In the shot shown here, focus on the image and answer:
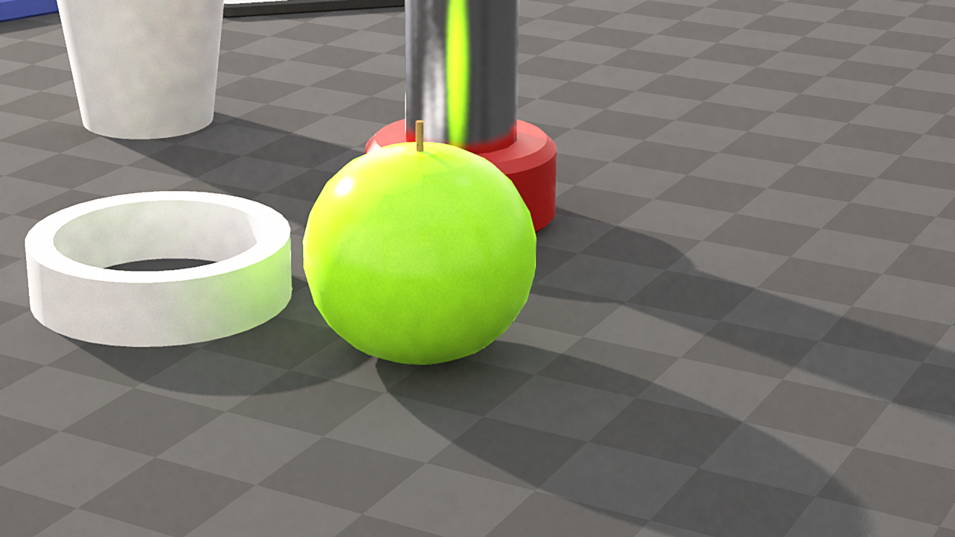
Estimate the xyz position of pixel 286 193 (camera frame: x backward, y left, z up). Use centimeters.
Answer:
(-81.5, 8.1, 3.2)

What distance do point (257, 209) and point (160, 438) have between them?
0.149 meters

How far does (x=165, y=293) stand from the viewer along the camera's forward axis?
2.153ft

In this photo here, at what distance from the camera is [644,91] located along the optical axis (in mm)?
965

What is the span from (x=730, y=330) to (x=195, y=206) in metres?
0.210

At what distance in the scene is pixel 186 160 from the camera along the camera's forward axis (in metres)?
0.855

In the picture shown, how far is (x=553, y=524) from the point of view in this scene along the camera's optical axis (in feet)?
1.795

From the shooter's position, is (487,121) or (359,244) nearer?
(359,244)

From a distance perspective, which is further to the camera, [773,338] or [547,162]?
[547,162]

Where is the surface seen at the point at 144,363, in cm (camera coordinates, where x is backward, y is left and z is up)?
(-64.9, 11.3, -3.2)

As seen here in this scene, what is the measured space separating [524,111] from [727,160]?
0.117 m

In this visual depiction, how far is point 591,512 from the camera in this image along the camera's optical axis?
0.554m

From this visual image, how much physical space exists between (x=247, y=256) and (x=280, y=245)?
0.016 m

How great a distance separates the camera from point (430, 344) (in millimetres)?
623

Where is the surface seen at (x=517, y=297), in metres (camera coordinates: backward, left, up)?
(-0.632, -0.013, -0.009)

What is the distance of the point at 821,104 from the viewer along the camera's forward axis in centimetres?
94.5

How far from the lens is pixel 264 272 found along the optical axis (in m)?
0.677

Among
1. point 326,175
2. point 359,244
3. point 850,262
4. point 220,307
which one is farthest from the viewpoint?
point 326,175

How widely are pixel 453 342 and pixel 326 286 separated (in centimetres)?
4.5

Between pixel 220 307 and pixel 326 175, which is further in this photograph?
pixel 326 175

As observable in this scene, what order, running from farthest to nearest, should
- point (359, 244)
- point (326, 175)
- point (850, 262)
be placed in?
1. point (326, 175)
2. point (850, 262)
3. point (359, 244)

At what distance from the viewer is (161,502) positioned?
55.8 centimetres

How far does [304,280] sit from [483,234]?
127 mm
